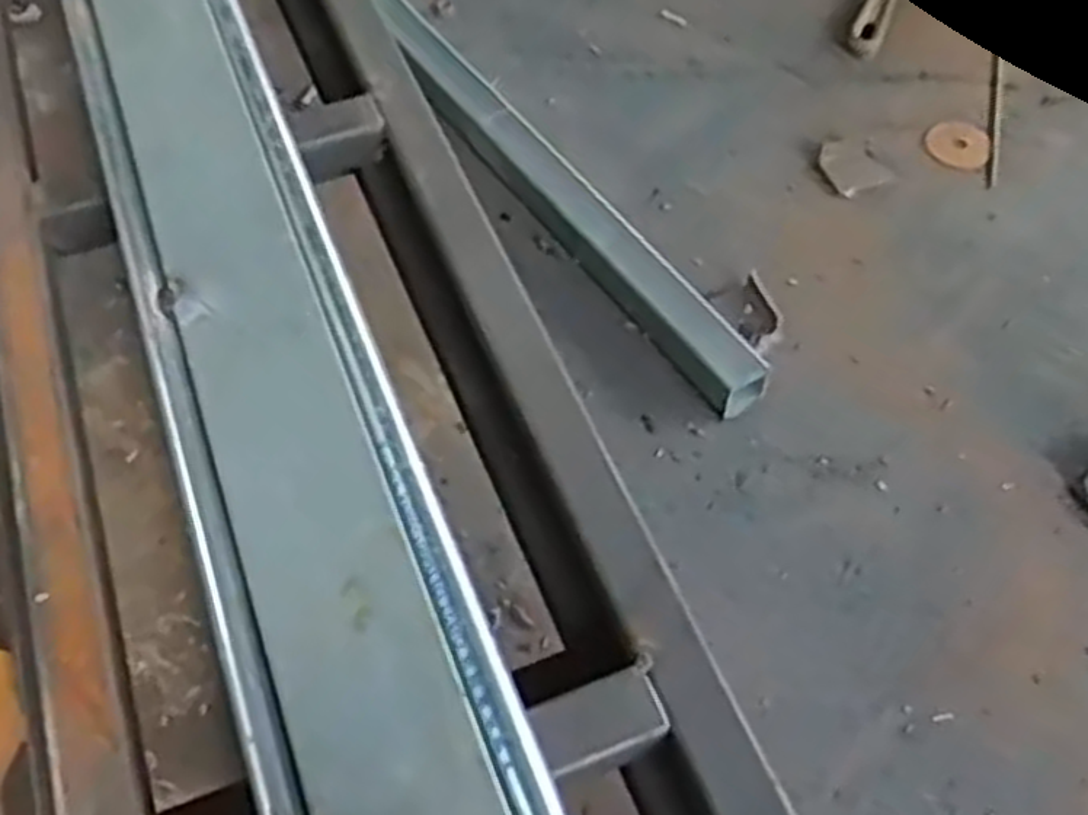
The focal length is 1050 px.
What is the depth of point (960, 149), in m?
1.001
